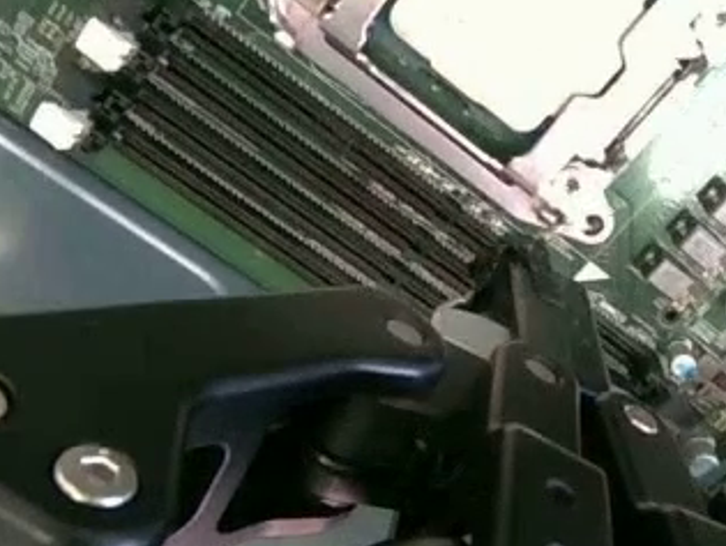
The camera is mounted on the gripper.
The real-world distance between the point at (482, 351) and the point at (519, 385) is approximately 1.7 cm.
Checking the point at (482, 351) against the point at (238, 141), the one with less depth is the point at (482, 351).
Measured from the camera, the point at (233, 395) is 9.4 cm away.
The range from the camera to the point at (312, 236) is 22.2 cm.
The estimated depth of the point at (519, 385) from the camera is 11.4 cm.
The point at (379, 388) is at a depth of 10.9 cm.
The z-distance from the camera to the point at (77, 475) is 7.5 cm.
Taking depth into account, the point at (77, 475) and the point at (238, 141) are 14.7 cm apart.
